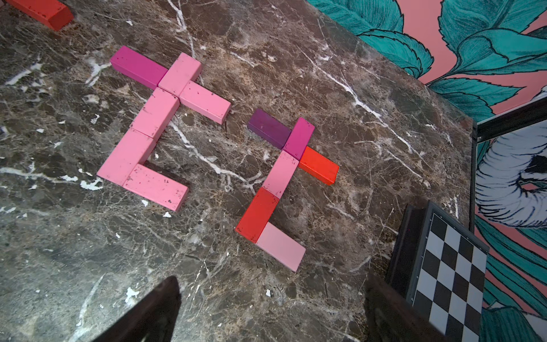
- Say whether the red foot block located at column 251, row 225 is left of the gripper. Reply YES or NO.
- YES.
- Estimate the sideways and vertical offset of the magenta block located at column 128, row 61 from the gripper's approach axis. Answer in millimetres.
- 184 millimetres to the left, 100 millimetres up.
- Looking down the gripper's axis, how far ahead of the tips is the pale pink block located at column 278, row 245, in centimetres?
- 11.6 centimetres.
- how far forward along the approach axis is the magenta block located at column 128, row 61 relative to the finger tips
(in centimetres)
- 21.5 centimetres.
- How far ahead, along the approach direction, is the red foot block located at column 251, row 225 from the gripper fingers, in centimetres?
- 12.5 centimetres.
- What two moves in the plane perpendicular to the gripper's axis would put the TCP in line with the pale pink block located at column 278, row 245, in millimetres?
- 7 millimetres to the right, 92 millimetres down.
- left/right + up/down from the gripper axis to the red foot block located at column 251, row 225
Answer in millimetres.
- 26 millimetres to the left, 69 millimetres down.
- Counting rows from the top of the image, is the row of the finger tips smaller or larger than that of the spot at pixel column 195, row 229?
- Larger.
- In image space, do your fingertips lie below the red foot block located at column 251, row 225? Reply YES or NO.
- YES.
